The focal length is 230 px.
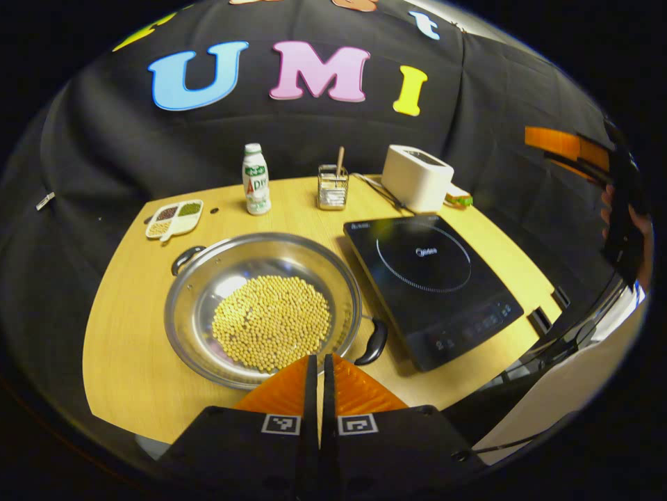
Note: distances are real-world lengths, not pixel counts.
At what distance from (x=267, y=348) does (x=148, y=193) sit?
2.458 feet

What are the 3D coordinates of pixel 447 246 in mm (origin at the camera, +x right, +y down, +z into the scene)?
(235, -10, 418)

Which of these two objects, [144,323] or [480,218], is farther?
[480,218]

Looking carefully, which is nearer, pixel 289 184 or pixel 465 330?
pixel 465 330

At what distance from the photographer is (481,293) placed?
325 millimetres

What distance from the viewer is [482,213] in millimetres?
883

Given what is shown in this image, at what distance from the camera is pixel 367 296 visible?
380 mm

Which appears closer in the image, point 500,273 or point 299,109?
point 500,273

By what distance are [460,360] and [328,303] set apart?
25.0 centimetres

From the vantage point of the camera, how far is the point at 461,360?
0.914ft

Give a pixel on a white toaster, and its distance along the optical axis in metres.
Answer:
(417,178), 0.537 metres

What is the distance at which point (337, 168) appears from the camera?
582mm

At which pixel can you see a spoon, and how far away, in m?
[340, 160], 0.581 m

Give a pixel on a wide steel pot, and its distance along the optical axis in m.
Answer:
(199, 327), 0.263 m

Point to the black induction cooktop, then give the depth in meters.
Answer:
[429,278], 0.350 meters

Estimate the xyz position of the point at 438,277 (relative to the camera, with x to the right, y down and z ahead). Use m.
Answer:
(0.182, 0.051, 0.354)

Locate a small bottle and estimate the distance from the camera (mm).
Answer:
(256, 179), 480 mm

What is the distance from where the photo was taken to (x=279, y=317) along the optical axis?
1.017ft

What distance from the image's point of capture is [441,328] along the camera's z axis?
27.6cm

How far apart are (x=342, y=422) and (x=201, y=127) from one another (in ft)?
2.752

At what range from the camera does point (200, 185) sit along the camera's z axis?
2.182 ft

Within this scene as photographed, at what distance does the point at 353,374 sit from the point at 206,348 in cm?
23.9

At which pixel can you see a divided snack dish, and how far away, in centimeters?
(174, 218), 48.4 centimeters
